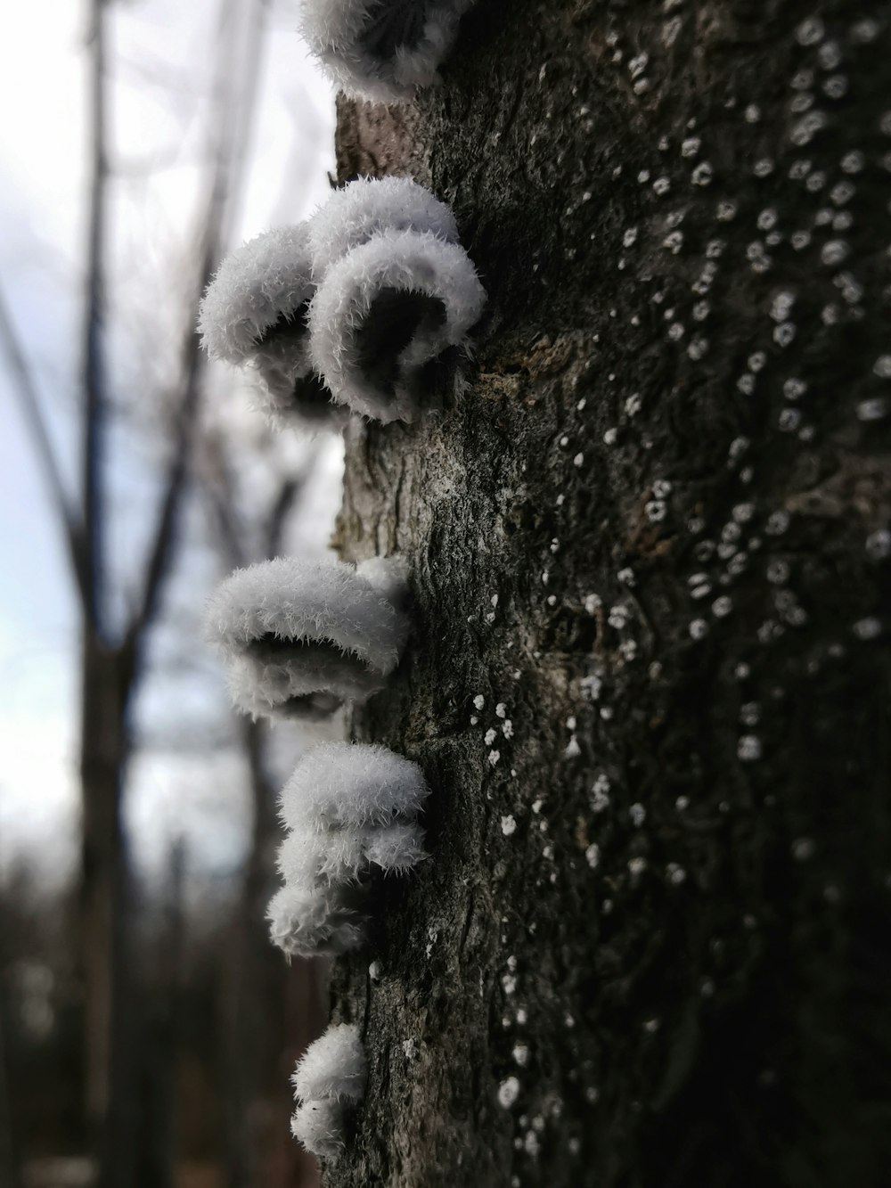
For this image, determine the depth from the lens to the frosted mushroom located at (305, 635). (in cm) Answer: ~10.8 centimeters
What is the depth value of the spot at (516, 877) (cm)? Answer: ~9.5 centimeters
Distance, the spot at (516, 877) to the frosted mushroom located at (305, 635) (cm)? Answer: ~3.0 centimeters
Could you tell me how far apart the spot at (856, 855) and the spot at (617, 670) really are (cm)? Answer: ~2.2 centimeters
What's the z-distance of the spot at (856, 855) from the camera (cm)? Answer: ~8.0 centimeters
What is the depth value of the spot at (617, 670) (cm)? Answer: ~9.1 centimeters
